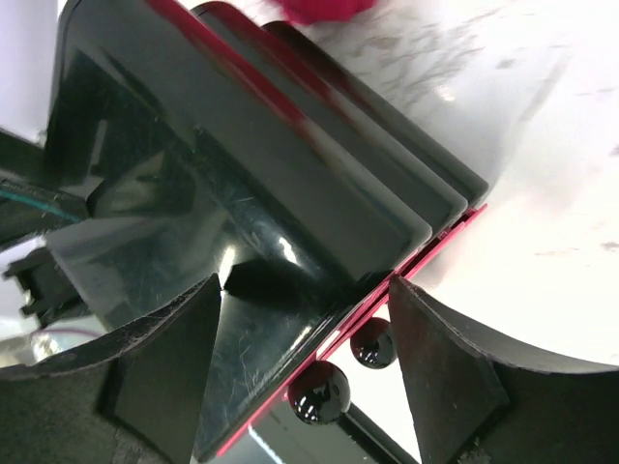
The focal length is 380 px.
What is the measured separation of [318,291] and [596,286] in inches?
8.04

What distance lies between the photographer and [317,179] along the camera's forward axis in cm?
14.0

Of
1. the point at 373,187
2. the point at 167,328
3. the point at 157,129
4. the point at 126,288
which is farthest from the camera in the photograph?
the point at 126,288

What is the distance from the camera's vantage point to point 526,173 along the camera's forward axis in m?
0.24

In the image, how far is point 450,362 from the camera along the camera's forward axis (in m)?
0.09

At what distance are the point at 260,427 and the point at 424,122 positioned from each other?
40.0 centimetres

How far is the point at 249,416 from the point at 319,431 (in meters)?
0.28

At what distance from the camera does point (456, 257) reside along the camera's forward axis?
0.28 metres

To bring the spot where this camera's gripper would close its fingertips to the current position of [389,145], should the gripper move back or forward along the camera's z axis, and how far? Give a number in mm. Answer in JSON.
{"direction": "forward", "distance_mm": 28}

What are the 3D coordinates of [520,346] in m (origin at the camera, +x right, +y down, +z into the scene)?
(0.046, 0.025, 0.081)

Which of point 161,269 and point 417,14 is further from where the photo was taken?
point 417,14

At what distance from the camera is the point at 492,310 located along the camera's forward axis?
0.28 meters

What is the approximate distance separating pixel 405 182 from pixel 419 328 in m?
0.08

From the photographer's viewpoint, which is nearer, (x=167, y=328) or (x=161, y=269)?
(x=167, y=328)

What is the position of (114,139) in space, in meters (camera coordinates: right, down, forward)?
(-0.095, -0.046, 0.185)

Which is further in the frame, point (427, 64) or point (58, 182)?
point (427, 64)

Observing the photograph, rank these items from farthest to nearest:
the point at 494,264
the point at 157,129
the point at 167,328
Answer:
1. the point at 494,264
2. the point at 157,129
3. the point at 167,328

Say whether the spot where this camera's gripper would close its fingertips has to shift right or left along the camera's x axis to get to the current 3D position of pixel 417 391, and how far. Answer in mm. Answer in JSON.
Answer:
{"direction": "right", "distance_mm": 35}

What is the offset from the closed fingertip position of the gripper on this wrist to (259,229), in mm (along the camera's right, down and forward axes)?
(-17, -22, -3)

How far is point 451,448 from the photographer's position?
0.283 feet

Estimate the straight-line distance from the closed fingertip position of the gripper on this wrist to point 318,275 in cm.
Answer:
1.4

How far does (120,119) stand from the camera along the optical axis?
0.18 m

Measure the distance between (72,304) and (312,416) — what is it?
0.36m

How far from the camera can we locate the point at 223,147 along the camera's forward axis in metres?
0.15

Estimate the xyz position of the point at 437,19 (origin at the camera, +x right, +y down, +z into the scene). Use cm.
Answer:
(8.7, -14.3, 25.2)

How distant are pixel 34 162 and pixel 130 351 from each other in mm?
211

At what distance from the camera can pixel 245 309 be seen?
15.7cm
